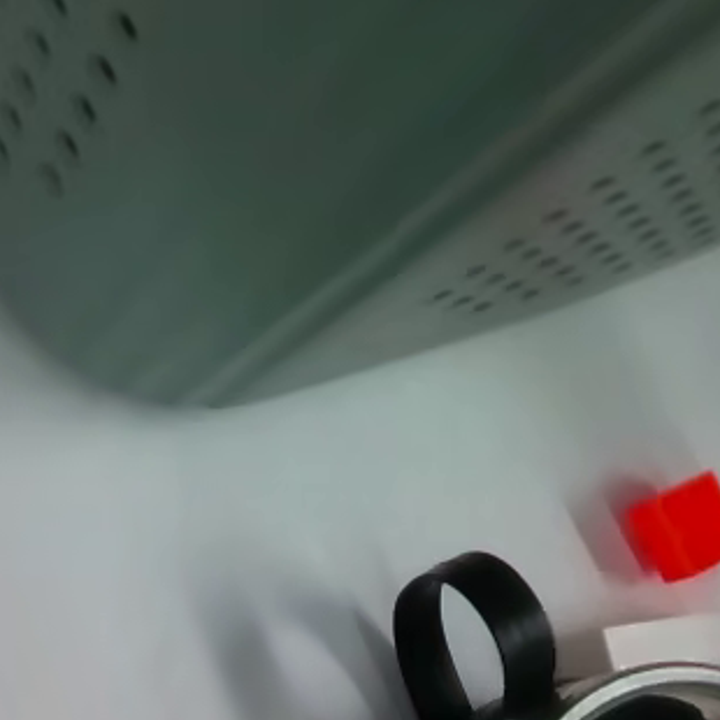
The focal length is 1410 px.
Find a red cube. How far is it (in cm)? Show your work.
Location: (686, 523)
Edges: (664, 490), (703, 569)
Apparent size = sqrt((703 - 664)^2 + (569 - 490)^2) = 88 px
Physical size ≈ 1.6 cm
Distance = focal length * physical size / apparent size = 1410 * 1.6 / 88 = 25.6 cm
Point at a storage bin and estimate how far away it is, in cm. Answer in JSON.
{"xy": [389, 29], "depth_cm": 13.3}
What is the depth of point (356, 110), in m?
0.144
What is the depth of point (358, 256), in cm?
16.9
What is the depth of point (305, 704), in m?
0.238
